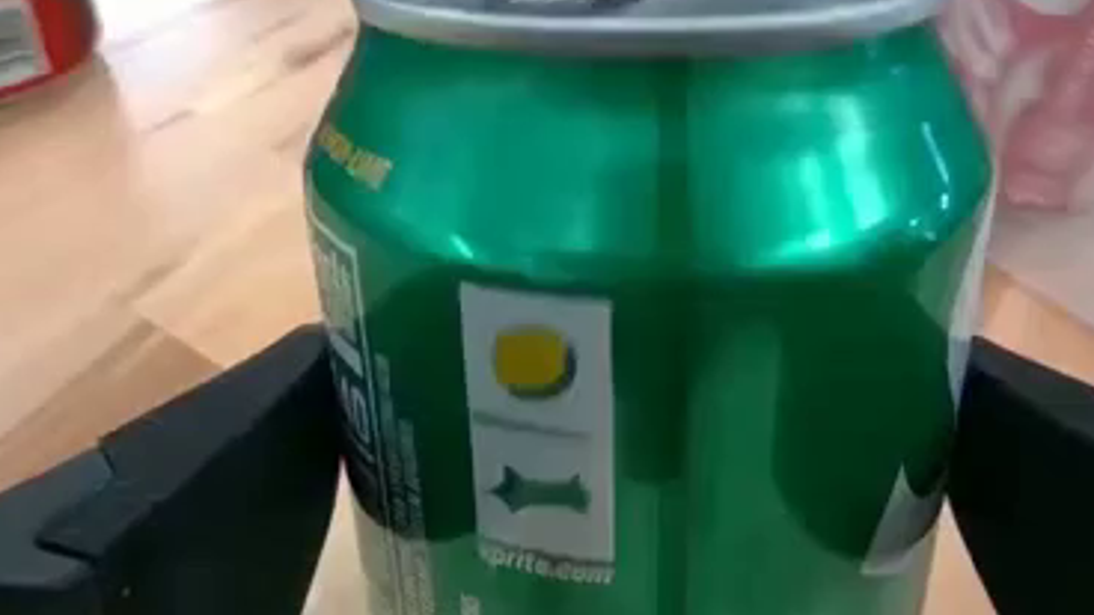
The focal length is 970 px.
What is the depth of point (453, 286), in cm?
7.3
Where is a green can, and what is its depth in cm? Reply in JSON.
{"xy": [652, 164], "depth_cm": 7.0}
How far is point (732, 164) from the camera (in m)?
0.070
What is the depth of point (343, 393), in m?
0.088
